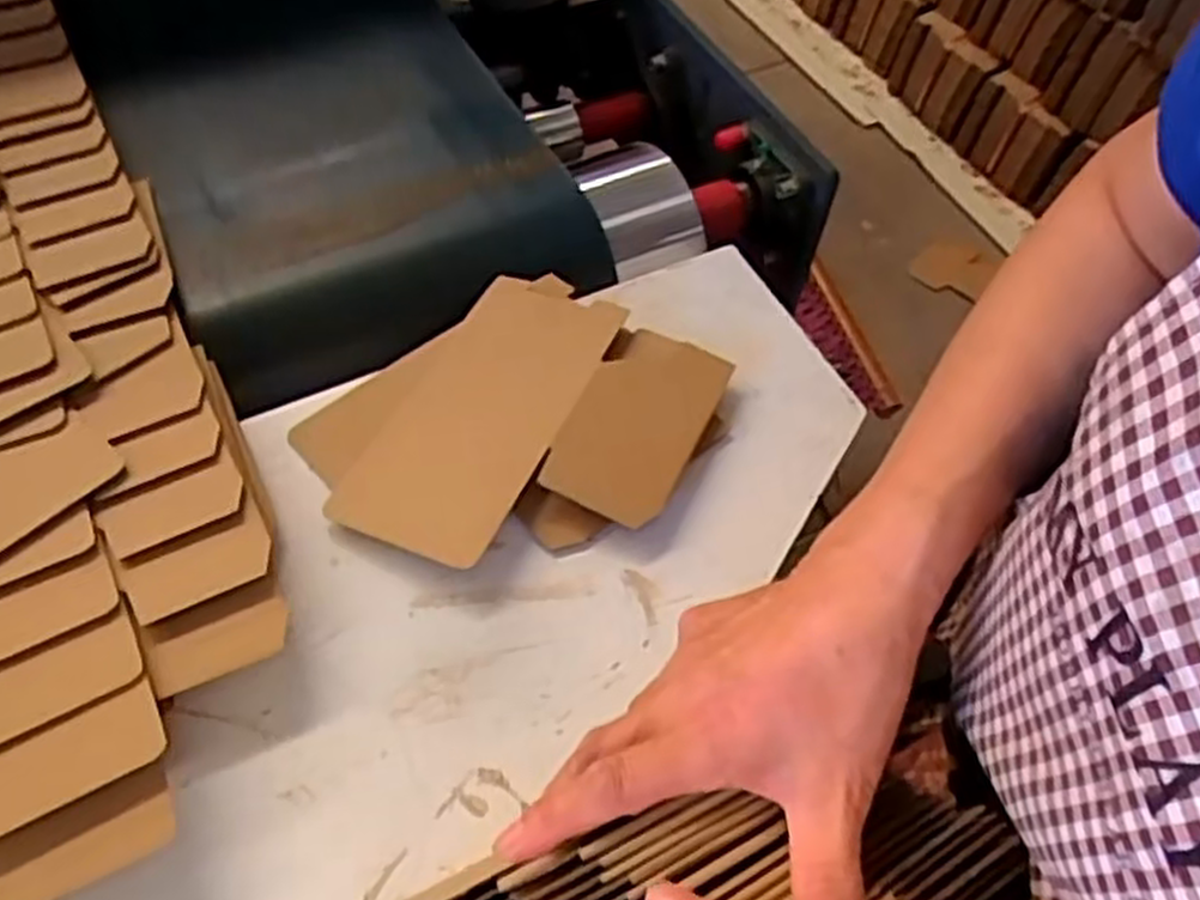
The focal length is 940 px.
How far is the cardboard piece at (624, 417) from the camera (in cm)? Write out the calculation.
Opposite edges: (682, 341), (591, 514)
True size ≈ 13.5 cm
Size in the image = √((682 − 591)² + (514 − 341)²) = 195 px
Depth = focal length × true size ÷ size in the image = 940 × 13.5 ÷ 195 = 65.1 cm
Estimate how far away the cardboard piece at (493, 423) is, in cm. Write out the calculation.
Opposite edges: (544, 283), (383, 544)
True size ≈ 21.2 cm
Size in the image = √((544 − 383)² + (544 − 283)²) = 307 px
Depth = focal length × true size ÷ size in the image = 940 × 21.2 ÷ 307 = 64.9 cm
